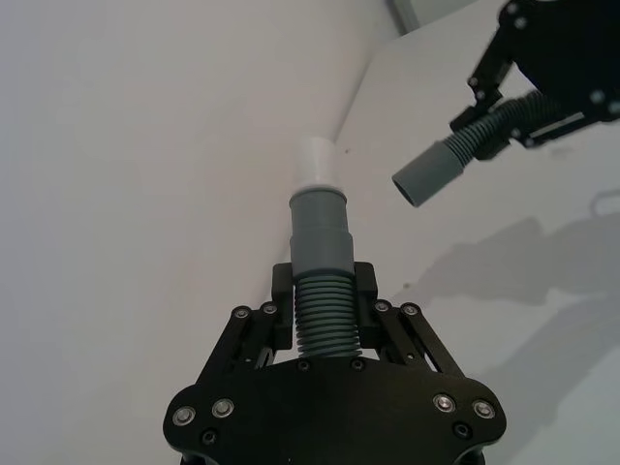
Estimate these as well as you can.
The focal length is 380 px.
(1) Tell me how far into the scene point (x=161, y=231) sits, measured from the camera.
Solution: It's about 0.351 m away.
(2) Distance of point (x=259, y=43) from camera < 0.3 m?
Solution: Nope
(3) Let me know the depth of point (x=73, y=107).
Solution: About 0.304 m from the camera.
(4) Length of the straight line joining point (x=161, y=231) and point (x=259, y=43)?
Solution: Looks like 0.293 m.
